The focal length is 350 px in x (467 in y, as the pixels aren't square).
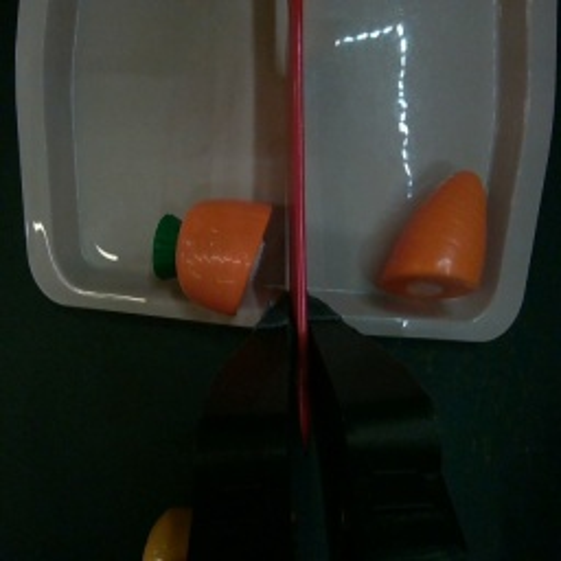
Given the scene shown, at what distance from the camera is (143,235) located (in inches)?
5.64

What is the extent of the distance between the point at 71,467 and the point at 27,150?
3.81 inches

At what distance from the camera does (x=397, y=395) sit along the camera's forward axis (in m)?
0.08

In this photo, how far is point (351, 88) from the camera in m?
0.15

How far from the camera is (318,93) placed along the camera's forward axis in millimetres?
151

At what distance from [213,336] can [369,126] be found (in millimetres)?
96

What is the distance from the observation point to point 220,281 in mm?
117

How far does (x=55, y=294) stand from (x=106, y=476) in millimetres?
58

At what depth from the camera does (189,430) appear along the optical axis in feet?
0.46

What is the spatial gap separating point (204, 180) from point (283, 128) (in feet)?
0.12

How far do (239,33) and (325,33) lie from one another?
38mm

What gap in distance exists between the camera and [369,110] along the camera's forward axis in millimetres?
153

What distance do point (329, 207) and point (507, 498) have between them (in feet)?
0.39

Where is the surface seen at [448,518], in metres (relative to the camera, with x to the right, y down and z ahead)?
(0.033, 0.036, 0.068)

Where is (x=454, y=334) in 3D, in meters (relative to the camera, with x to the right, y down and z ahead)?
(0.070, 0.017, 0.139)

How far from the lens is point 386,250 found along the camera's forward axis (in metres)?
0.15

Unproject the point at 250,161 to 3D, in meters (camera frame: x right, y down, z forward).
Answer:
(-0.013, -0.038, 0.147)

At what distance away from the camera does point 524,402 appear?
0.15 meters
